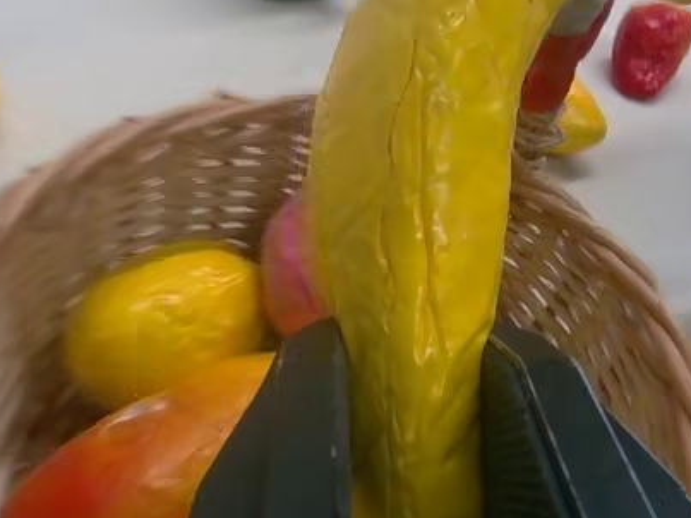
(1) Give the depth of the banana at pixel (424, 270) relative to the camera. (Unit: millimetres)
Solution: That's 81 mm.
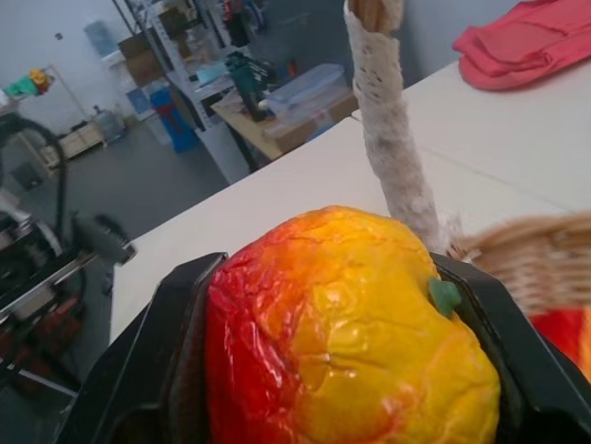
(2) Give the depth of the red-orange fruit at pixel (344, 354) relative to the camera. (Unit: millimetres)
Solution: That's 60 mm.
